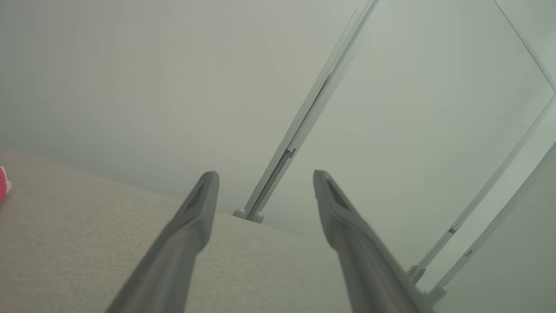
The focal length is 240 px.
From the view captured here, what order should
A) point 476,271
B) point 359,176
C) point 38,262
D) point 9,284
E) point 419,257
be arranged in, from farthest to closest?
point 419,257, point 476,271, point 359,176, point 38,262, point 9,284

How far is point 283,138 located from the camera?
75.6cm

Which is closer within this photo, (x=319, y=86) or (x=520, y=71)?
(x=319, y=86)

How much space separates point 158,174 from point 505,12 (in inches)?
49.46

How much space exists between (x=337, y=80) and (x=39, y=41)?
74.4 centimetres

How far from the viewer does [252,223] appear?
20.16 inches

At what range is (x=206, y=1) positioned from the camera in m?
0.553

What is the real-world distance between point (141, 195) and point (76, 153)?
1.128ft

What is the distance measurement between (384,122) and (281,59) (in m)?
0.436

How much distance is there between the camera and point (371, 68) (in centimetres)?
75.6

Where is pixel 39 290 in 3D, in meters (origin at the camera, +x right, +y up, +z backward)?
(-0.211, -0.118, -0.191)

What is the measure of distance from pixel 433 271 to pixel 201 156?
4.288 feet

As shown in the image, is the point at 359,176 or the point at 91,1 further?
the point at 359,176

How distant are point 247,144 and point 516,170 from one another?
48.61 inches

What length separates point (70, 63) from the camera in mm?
511

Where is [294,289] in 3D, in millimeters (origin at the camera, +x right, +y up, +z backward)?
(26, -207, -367)

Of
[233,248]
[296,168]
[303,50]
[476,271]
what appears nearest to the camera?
[233,248]

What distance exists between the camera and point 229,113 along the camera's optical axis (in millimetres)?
672

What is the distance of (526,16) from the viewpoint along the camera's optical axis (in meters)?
0.838

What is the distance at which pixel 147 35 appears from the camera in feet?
1.777

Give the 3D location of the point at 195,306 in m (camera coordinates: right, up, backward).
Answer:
(-0.092, -0.167, -0.256)

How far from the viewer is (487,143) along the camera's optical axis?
1037 millimetres

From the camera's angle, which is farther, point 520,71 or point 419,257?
point 419,257
